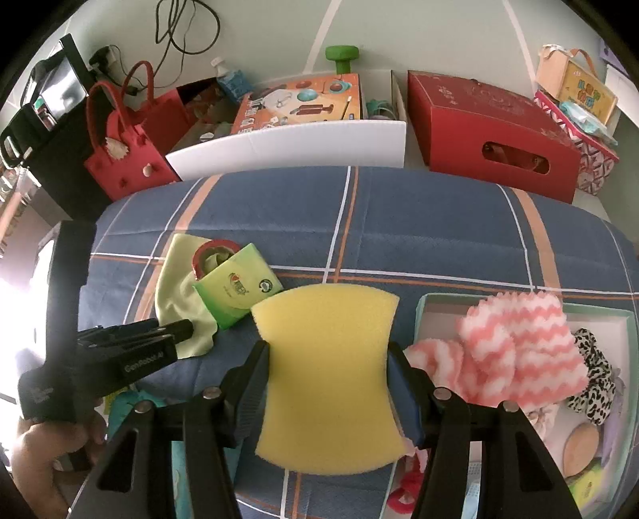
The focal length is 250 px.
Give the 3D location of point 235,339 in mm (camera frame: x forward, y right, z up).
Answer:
(200, -76, -51)

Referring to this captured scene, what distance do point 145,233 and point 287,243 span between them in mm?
241

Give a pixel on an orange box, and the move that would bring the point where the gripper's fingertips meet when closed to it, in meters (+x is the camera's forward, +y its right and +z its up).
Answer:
(303, 100), offset (0.212, -0.037, 0.351)

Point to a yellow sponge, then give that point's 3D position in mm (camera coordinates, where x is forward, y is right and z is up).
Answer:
(326, 375), at (104, 1, -42)

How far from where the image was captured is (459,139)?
28.7 centimetres

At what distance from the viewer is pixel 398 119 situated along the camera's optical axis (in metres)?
0.361

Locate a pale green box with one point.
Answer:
[427, 315]

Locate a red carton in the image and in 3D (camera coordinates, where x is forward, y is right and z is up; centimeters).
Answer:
[491, 132], at (26.2, 26.0, 23.1)

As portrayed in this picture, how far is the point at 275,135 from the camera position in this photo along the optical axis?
0.299m

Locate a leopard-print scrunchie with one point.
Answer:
(595,379)

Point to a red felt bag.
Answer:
(127, 159)

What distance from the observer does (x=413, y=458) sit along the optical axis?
11.9 centimetres

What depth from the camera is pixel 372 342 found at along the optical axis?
0.109m

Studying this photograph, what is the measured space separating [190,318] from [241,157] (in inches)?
10.34

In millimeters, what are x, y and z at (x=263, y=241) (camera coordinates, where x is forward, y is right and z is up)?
(243, -62, 40)

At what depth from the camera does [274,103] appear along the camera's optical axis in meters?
0.355

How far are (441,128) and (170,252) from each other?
0.403 meters

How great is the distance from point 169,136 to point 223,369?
1.438ft

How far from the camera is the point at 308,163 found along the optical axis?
329 millimetres

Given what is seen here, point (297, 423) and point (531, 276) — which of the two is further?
point (531, 276)

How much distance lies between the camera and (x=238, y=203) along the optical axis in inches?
11.01

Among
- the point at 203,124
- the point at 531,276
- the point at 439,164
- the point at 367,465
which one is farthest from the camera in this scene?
the point at 203,124

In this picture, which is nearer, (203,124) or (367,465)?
(367,465)
